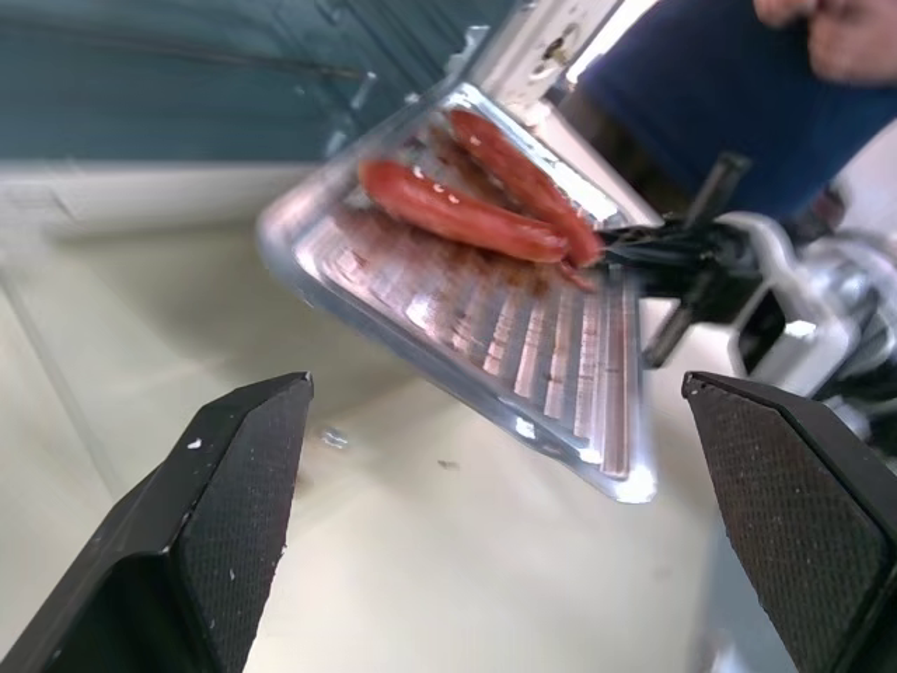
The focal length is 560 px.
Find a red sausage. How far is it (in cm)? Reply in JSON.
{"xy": [415, 199], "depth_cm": 19.8}
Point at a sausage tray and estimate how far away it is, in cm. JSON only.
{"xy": [534, 351], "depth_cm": 20.6}
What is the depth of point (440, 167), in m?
0.253
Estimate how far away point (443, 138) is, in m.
0.271
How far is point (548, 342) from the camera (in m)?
0.215
